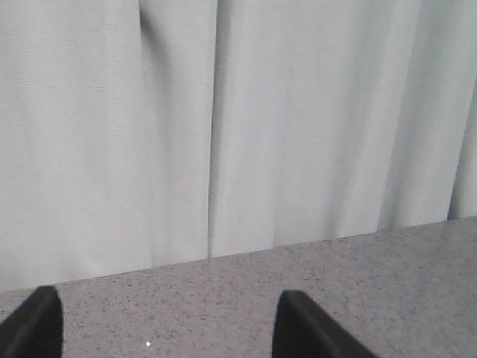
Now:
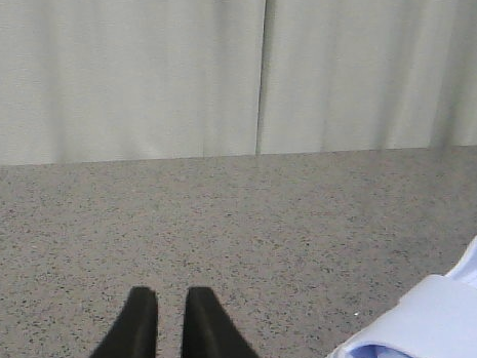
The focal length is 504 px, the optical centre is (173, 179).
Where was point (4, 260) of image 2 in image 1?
out of view
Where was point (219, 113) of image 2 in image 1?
[166, 221]
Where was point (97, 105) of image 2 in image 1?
[30, 225]
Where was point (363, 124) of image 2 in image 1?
[314, 214]
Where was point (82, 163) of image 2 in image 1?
[15, 292]
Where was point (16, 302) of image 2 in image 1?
out of view
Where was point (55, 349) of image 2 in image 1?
out of view
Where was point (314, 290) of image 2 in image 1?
out of view
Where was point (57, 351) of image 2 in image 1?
out of view
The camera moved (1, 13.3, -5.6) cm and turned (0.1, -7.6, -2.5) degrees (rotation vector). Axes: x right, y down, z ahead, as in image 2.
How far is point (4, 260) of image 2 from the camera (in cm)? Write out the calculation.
In image 1: out of view, so can't triangulate
Depth by eye ≈ 42.1 cm
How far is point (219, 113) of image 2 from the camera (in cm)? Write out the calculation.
In image 1: (166, 221)
Lens distortion: small
With the camera's turn undone = (166, 221) rotated by (-0.1, 7.6, 2.5) degrees = (231, 223)
Disparity in y = 223 − 113 = 110 px
Pixels from centre = 223 − 179 = 44 px
Depth = (focal length × move down − pixels from centre × move ahead) ÷ disparity = (504 × 13.3 − 44 × (-5.6)) ÷ 110 = (6703.2 − (-246.4)) ÷ 110 = 6949.6 ÷ 110 = 63.2 cm
